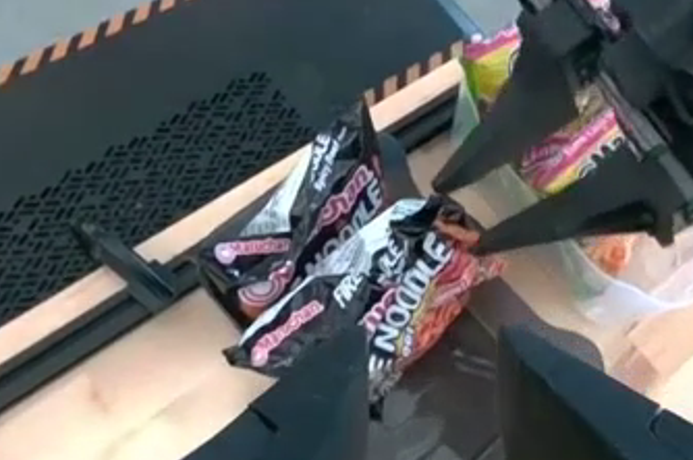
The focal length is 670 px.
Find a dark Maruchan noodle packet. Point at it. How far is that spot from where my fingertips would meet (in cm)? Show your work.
Where the fingertips would meet: at (431, 357), depth: about 11.0 cm
Dark Maruchan noodle packet: at (393, 282), depth: about 32.4 cm
Ahead = object depth - fingertip depth = 32.4 - 11.0 = 21.4 cm
Right of the fingertips: about 0.2 cm
Down from the fingertips: about 0.1 cm
Straight-line distance = sqrt(ahead^2 + right^2 + down^2) = sqrt(21.4^2 + 0.2^2 + 0.1^2) = 21.4 cm
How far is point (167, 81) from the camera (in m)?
1.385
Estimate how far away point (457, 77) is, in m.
0.487
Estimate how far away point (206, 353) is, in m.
0.408
